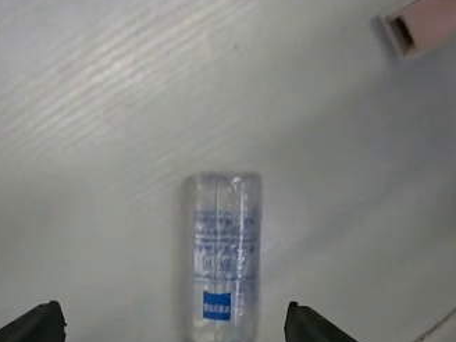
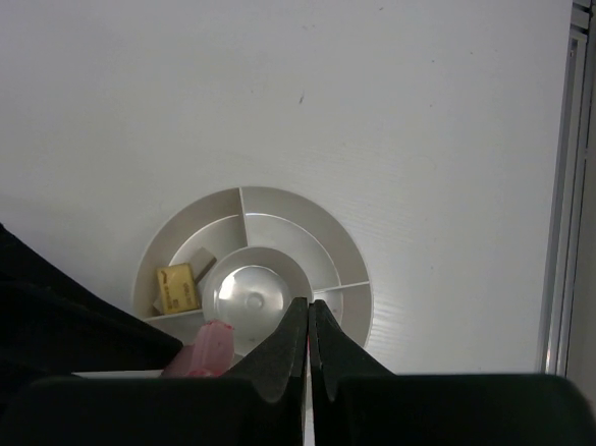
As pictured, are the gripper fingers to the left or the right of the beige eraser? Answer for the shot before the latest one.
Left.
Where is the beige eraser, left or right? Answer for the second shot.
Left.
